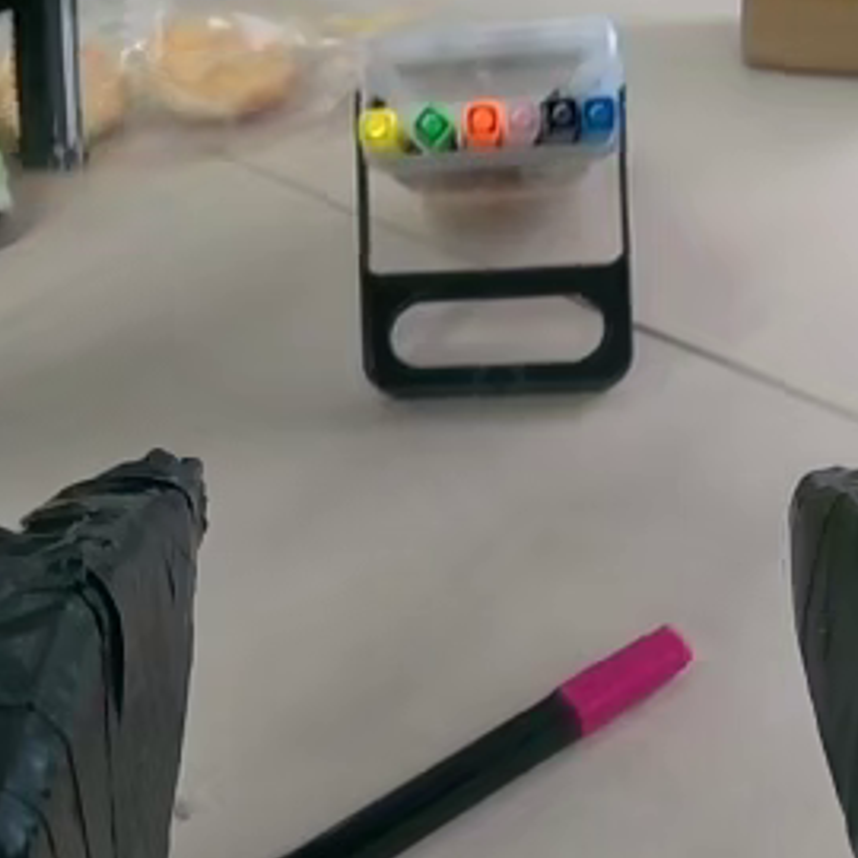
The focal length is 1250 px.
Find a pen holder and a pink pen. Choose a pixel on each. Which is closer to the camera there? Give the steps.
Pen holder: pixel (494, 185), depth ~ 39.1 cm
Pink pen: pixel (360, 843), depth ~ 22.9 cm
Depths: 22.9 < 39.1
Answer: pink pen
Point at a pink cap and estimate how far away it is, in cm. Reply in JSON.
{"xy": [656, 659], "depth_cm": 25.4}
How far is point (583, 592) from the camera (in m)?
0.28
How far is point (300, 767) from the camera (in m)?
0.25
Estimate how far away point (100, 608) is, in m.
0.07
